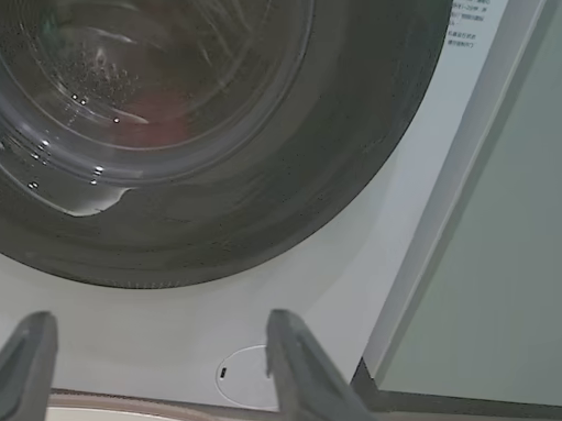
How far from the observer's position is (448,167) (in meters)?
0.577

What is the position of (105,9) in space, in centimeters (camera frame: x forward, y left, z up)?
(47.2, 15.5, 17.8)

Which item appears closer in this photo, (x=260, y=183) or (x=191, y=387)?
(x=260, y=183)

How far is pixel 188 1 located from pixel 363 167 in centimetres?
20.8

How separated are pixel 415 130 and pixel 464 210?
0.111 meters

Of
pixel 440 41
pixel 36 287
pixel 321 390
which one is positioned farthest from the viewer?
pixel 36 287

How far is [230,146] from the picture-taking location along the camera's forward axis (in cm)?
52.1

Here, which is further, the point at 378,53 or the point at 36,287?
the point at 36,287

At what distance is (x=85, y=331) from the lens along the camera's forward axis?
613 mm

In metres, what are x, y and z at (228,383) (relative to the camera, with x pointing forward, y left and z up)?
(0.679, 0.067, -0.221)

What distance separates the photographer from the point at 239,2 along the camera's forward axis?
0.473 m

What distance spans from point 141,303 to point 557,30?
0.471 metres

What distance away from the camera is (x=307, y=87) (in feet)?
1.553

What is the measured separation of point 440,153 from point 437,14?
144mm

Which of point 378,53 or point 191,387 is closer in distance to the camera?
point 378,53

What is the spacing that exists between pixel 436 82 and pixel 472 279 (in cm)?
23.7

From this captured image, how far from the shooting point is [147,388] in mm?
673

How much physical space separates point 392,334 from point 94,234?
37.9 centimetres

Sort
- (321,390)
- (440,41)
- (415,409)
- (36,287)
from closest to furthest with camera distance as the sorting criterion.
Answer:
(321,390), (440,41), (36,287), (415,409)

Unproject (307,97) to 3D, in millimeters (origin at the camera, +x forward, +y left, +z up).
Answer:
(475, -19, 94)

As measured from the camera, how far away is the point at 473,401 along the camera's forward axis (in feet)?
2.503

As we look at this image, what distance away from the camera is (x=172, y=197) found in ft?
1.663

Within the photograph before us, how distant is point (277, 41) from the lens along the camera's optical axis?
483mm
